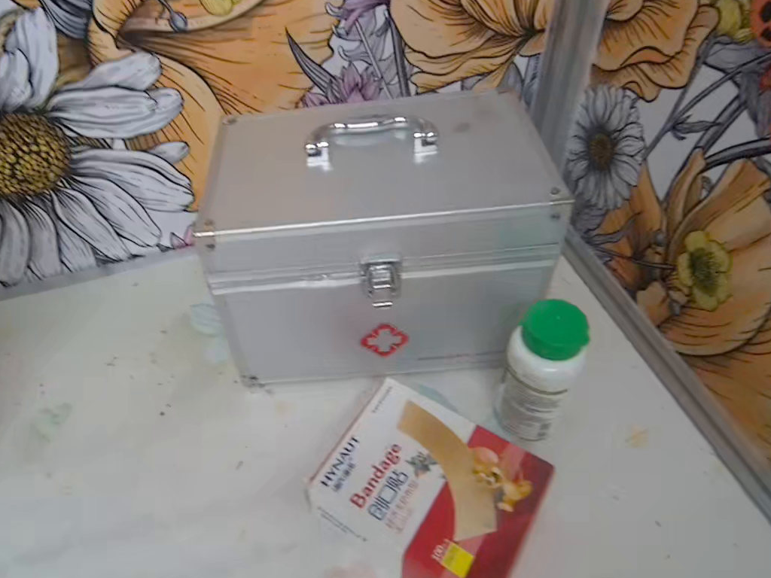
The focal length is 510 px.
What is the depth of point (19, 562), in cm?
36.7
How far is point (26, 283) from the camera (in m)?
0.604
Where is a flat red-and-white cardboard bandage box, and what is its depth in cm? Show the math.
Pixel: (436, 503)
Edge pixels: (331, 450), (520, 552)
Apparent span = √((520 - 331)² + (552 - 450)²) = 215 px
Actual span ≈ 13.2 cm
Distance = focal length · actual span / apparent span = 510 · 13.2 / 215 = 31.3 cm
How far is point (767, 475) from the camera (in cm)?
42.0
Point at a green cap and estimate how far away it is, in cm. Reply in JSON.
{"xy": [556, 327], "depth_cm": 33.1}
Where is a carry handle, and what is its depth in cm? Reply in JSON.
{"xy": [374, 127], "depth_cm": 39.2}
